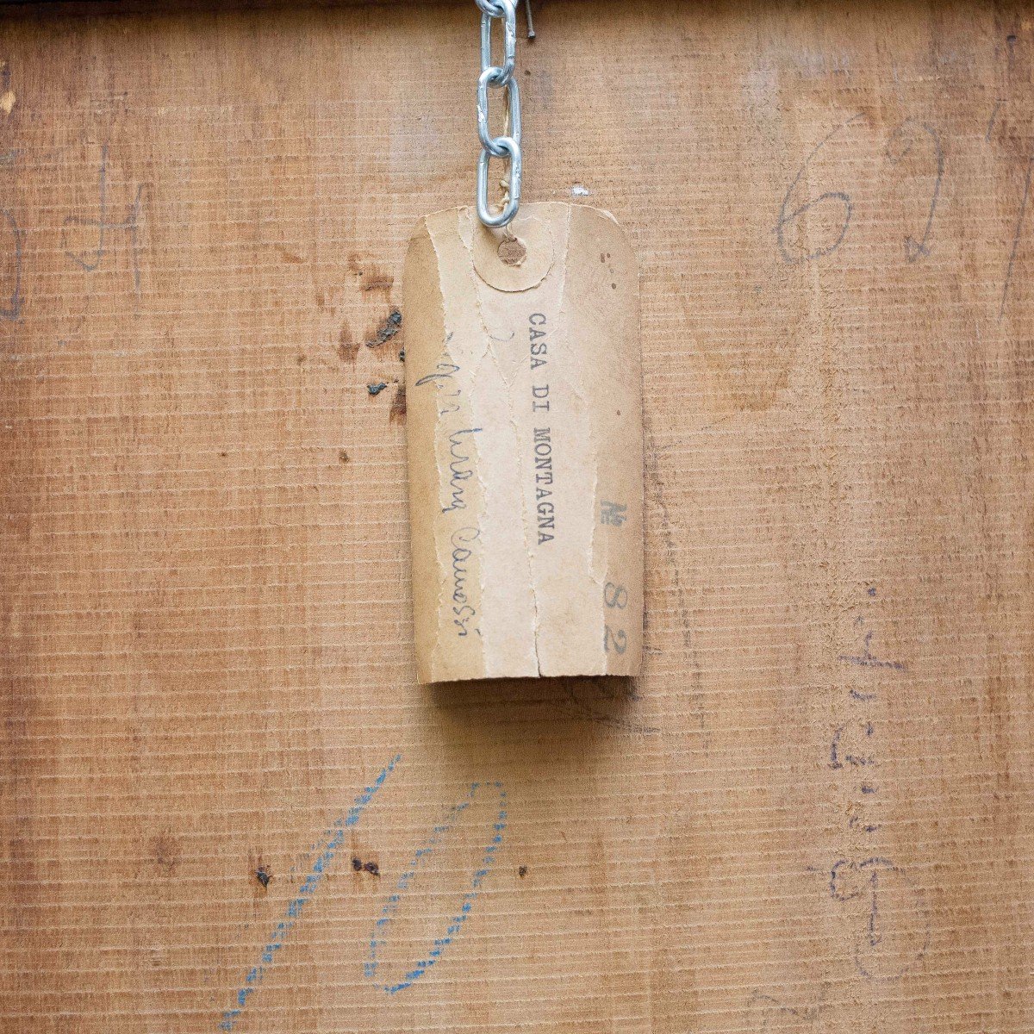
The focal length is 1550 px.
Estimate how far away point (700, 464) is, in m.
0.419
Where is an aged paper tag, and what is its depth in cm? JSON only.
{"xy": [524, 446], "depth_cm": 39.3}
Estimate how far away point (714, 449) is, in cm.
42.0
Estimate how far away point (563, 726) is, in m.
0.412
